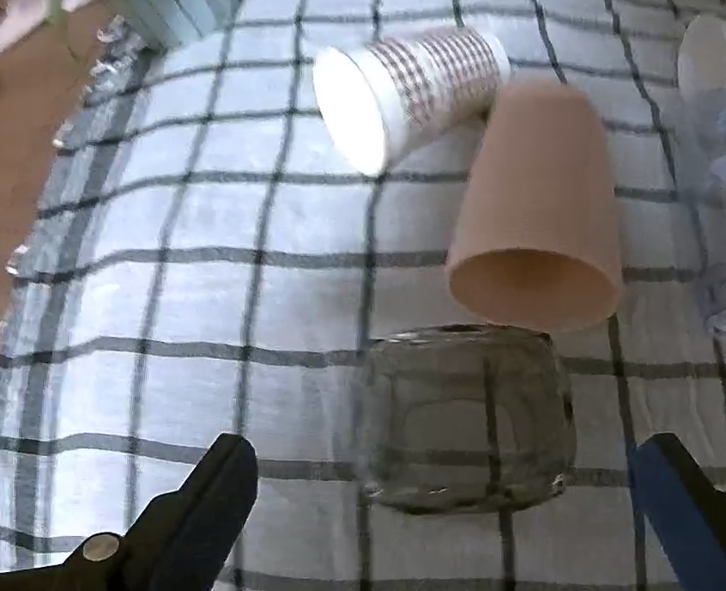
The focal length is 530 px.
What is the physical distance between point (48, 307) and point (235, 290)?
13.3 centimetres

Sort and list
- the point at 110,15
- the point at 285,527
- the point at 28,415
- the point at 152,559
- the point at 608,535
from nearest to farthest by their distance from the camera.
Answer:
the point at 152,559 → the point at 608,535 → the point at 285,527 → the point at 28,415 → the point at 110,15

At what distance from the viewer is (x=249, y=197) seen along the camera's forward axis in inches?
11.76

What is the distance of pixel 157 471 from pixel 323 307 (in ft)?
0.388

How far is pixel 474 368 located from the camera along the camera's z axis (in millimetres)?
238

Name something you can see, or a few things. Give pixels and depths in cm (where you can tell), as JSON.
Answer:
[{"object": "pink cup", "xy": [539, 212], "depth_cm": 18.9}, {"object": "glass", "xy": [466, 423]}, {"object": "patterned cup", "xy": [410, 92], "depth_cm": 24.6}, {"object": "checked cloth", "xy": [196, 246], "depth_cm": 29.0}]

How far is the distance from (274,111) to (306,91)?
0.085ft

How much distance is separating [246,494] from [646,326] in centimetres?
20.9

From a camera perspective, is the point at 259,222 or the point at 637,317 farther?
the point at 259,222

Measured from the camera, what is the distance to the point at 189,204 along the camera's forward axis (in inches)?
11.95

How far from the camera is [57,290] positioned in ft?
0.965

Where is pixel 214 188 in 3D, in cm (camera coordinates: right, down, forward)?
(-9.0, -6.3, 30.6)

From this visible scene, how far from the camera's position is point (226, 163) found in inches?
12.37

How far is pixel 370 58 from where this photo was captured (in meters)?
0.243

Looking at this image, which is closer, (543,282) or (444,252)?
(543,282)

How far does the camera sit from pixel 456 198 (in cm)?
27.9

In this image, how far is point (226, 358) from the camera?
25.9cm

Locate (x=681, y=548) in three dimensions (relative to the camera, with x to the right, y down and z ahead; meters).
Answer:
(0.054, 0.045, 0.073)
